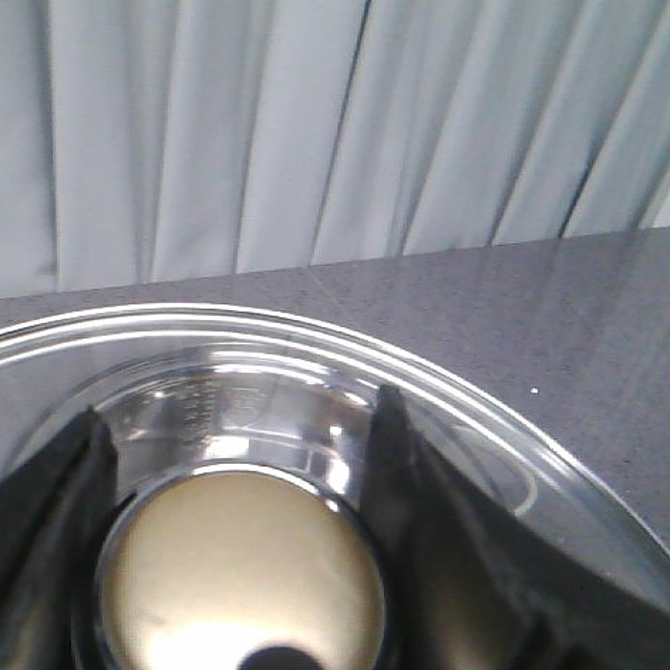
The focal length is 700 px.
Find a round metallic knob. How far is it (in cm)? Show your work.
Location: (235, 562)
Edge pixels: (100, 573), (379, 573)
Size in the image = 379 - 100 = 279 px
Physical size ~ 3.9 cm
Depth = focal length * physical size / size in the image = 700 * 3.9 / 279 = 9.8 cm
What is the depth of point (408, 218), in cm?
82.5
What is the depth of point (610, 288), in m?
0.83
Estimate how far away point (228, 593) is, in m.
0.09
